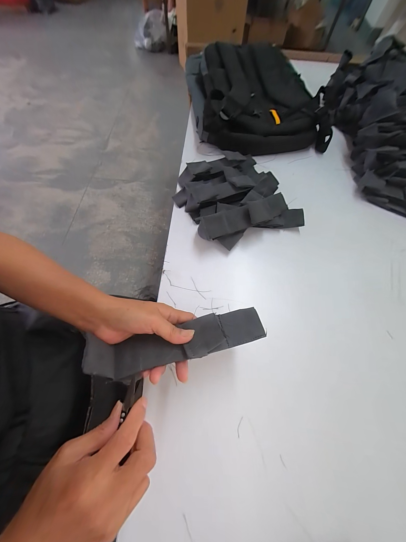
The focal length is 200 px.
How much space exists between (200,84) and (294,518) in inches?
42.31

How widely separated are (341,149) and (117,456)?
2.754 feet

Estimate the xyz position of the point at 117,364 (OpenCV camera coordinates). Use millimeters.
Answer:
(-97, 106, 228)

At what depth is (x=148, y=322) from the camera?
0.726 ft

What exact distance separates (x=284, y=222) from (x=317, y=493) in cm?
44.0

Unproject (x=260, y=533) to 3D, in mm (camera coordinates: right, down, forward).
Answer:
(71, 325, 248)

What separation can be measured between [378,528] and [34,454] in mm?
437

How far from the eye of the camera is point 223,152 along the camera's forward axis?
53.0 centimetres

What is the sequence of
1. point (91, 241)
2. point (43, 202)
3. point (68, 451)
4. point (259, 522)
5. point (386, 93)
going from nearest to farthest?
point (68, 451) → point (259, 522) → point (386, 93) → point (91, 241) → point (43, 202)

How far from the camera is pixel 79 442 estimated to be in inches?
7.19

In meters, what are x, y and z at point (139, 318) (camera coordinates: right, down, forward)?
(-0.069, 0.052, 0.220)

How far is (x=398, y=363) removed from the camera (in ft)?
1.156

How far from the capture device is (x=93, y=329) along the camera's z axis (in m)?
0.226

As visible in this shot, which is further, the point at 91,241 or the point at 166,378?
the point at 91,241

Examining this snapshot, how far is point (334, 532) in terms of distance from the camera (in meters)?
0.249

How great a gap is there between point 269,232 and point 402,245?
302 millimetres

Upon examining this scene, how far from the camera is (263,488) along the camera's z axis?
265 mm

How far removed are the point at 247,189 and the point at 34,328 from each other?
0.466 meters

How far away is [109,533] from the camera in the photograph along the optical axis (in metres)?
0.159

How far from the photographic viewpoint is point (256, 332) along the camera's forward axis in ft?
0.859

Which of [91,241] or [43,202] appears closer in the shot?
[91,241]

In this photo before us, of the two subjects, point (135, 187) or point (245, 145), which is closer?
point (245, 145)

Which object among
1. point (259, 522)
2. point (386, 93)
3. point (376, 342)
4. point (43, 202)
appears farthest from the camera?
point (43, 202)
